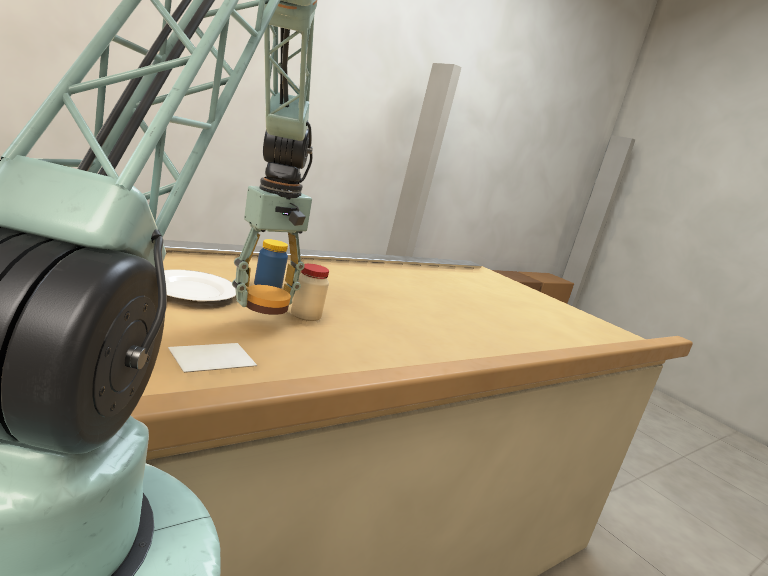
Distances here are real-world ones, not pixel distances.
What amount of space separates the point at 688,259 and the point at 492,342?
10.710 feet

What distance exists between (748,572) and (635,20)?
3.884 metres

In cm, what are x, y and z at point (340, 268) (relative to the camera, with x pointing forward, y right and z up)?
(185.2, -15.7, 7.0)

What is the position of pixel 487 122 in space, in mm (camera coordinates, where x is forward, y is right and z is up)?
(3549, 714, 1141)

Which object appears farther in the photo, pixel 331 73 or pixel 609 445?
pixel 331 73

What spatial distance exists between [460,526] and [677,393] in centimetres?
336.7

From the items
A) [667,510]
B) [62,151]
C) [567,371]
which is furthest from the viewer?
[667,510]

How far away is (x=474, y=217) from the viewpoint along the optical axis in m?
3.817

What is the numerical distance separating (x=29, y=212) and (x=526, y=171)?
397.0 cm

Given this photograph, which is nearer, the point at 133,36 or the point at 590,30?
the point at 133,36

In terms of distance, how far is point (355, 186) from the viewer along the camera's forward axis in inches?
121.78

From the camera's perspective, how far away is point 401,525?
1.226 m

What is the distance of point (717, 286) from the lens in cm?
382.9

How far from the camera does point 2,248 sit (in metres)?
0.319

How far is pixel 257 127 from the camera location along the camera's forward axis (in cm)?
261.3

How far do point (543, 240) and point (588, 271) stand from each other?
22.00 inches

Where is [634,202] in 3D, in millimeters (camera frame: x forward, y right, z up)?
(4312, 2099, 716)

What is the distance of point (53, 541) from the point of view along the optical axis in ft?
1.093

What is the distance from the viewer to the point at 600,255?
453.6cm

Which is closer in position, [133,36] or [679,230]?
[133,36]

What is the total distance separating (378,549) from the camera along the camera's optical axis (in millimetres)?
1205

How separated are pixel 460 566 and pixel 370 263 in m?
1.090

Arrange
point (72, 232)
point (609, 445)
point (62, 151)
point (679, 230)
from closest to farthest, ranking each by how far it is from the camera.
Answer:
point (72, 232)
point (609, 445)
point (62, 151)
point (679, 230)
